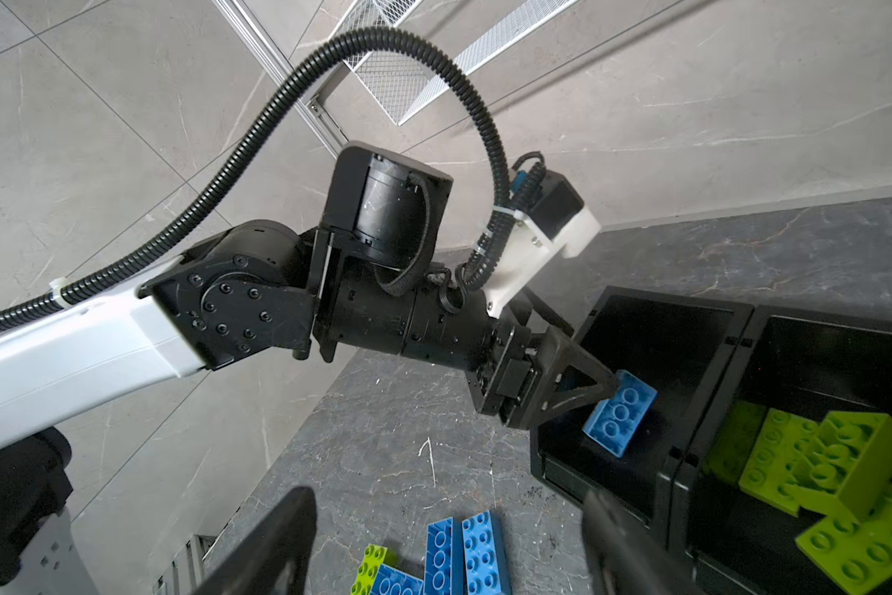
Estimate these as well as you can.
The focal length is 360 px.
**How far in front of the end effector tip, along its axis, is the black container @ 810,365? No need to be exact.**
Around 14 centimetres forward.

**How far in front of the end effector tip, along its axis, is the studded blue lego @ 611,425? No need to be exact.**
Around 17 centimetres forward.

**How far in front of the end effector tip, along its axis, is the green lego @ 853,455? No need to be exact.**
Around 9 centimetres forward.

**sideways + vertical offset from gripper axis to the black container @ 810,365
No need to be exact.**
Go 25 centimetres right and 7 centimetres down.

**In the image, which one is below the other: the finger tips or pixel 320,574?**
Pixel 320,574 appears below the finger tips in the image.

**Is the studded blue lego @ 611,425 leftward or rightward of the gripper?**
Confirmed: right.

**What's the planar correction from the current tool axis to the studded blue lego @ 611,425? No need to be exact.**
Move 14 centimetres right and 14 centimetres down.

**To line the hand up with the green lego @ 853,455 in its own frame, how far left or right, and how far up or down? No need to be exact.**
The gripper should go 25 centimetres right and 9 centimetres down.

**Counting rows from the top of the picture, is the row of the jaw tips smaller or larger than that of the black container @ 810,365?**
The row number is larger for the jaw tips.

